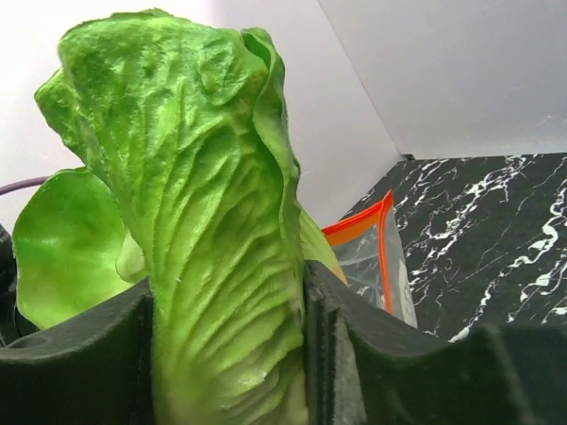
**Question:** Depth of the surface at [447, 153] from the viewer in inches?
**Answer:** I'd estimate 32.6 in.

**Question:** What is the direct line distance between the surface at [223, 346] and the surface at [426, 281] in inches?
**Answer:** Somewhere around 20.2 in.

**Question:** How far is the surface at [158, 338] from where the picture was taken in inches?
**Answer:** I'd estimate 3.9 in.

